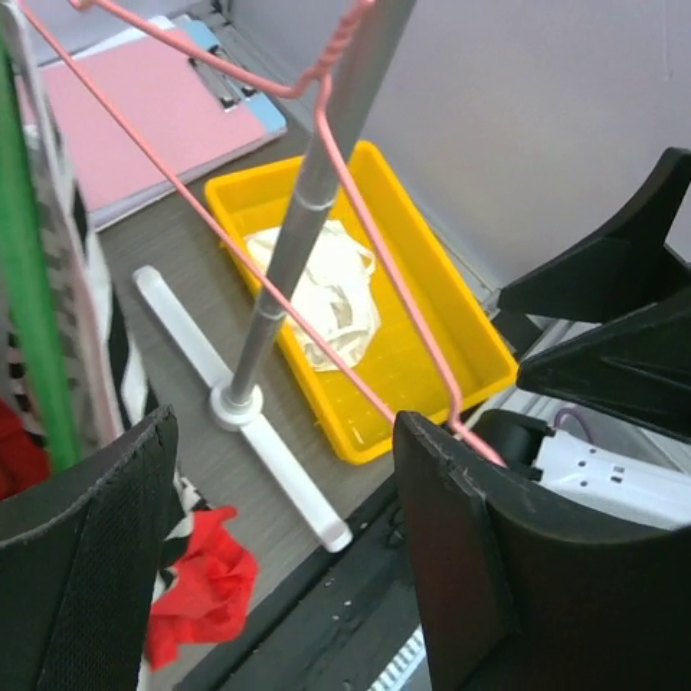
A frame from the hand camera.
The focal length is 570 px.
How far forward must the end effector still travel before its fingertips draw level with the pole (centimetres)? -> roughly 12.9 cm
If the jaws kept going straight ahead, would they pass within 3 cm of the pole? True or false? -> false
